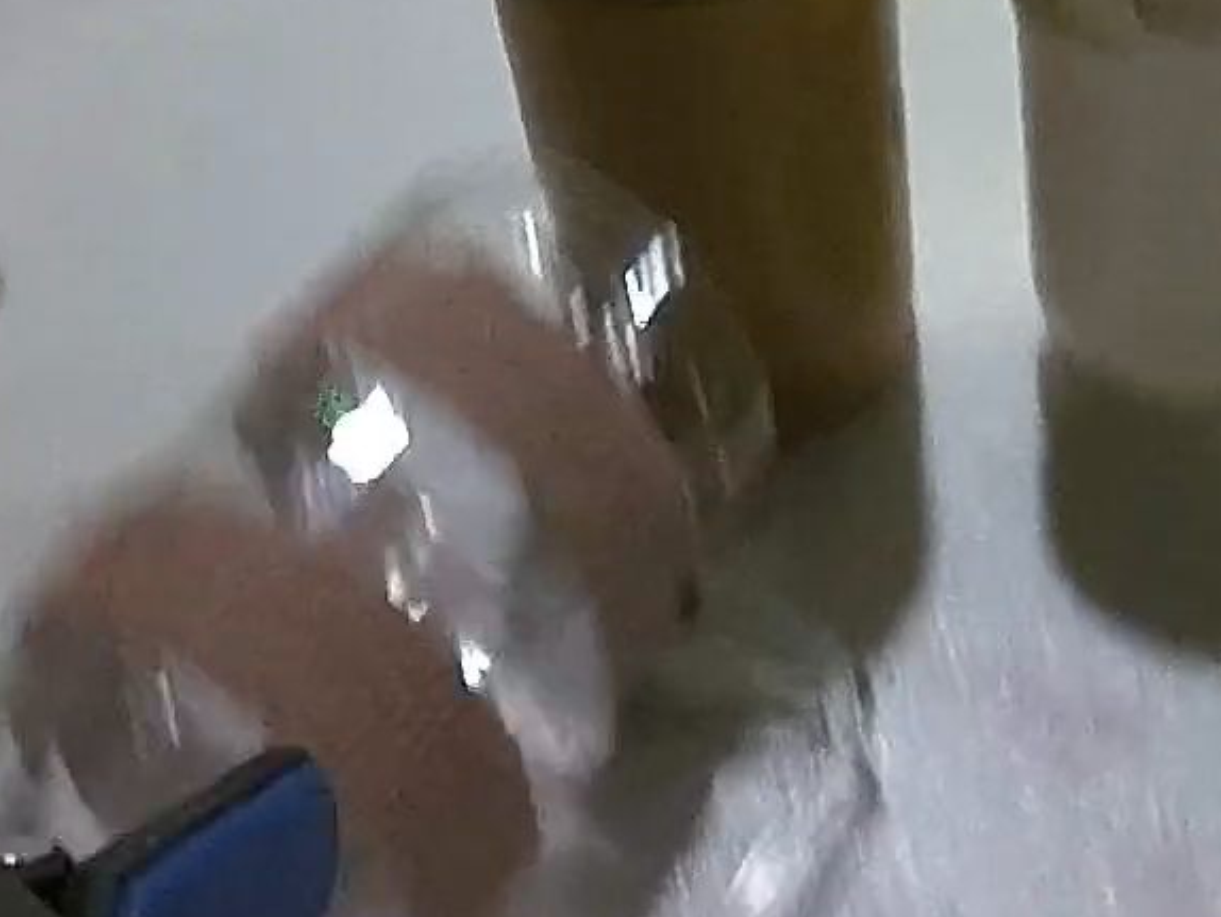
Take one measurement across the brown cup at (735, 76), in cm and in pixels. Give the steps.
Actual size ≈ 6.5 cm
Edges: (521, 112), (897, 50)
Size in the image = sqrt((897 - 521)^2 + (112 - 50)^2) = 381 px
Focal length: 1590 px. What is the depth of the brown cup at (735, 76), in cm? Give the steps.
Distance = focal length * actual size / size in the image = 1590 * 6.5 / 381 = 27.1 cm
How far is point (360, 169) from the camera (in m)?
0.403
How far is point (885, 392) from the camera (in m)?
0.311
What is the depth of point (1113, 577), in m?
0.267
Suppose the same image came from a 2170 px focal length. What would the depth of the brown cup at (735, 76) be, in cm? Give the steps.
Distance = focal length * actual size / size in the image = 2170 * 6.5 / 381 = 37.0 cm
